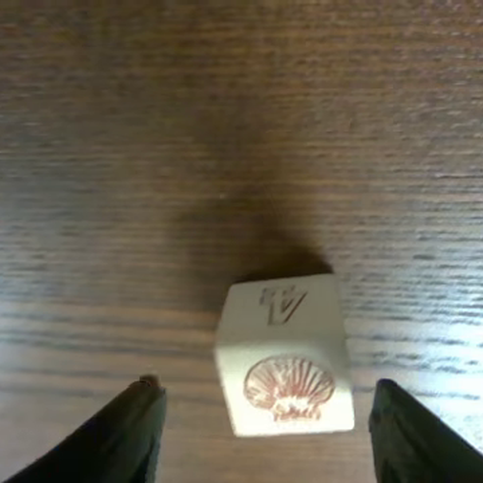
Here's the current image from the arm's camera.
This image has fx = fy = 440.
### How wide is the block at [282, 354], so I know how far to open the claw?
Close to 1.2 inches.

